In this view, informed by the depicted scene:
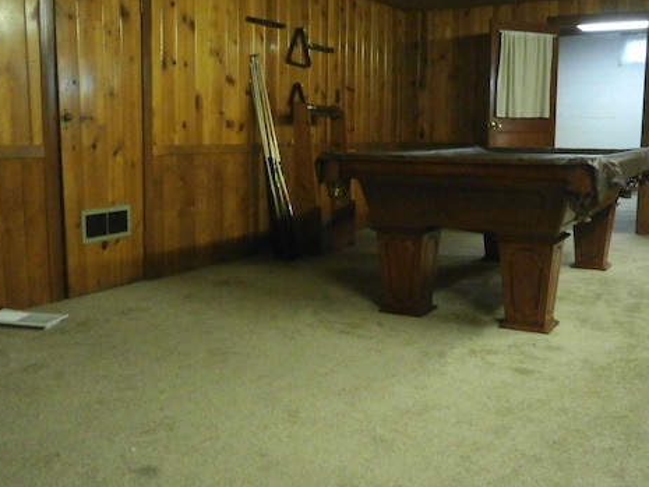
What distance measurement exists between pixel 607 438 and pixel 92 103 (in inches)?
125

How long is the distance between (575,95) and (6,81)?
9135 millimetres

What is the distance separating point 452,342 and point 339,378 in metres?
0.70

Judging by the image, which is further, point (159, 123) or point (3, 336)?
point (159, 123)

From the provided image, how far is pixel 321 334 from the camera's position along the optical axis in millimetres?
3198

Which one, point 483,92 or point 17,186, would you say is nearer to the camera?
point 17,186

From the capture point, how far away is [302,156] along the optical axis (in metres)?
5.43

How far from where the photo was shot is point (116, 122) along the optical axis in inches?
161

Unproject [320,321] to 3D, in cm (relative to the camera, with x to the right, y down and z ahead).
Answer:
(-2, 39, 341)

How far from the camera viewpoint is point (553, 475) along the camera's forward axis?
6.17 feet

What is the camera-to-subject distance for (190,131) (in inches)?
183

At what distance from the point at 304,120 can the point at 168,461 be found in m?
3.82

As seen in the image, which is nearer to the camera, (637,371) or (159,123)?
(637,371)

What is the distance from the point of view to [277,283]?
427cm

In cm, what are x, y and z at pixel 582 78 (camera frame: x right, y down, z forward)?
(401, -256, 1047)

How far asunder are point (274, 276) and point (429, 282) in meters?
1.26

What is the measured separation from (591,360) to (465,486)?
125 centimetres

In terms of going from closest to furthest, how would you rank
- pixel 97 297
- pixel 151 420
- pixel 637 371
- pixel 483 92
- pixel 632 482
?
pixel 632 482
pixel 151 420
pixel 637 371
pixel 97 297
pixel 483 92

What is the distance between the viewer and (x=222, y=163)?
4969 millimetres

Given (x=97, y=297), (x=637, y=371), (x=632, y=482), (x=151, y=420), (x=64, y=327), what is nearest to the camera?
(x=632, y=482)

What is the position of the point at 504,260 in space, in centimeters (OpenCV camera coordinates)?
(87, 8, 326)

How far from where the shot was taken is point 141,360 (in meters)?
2.83

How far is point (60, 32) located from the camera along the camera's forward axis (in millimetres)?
3664
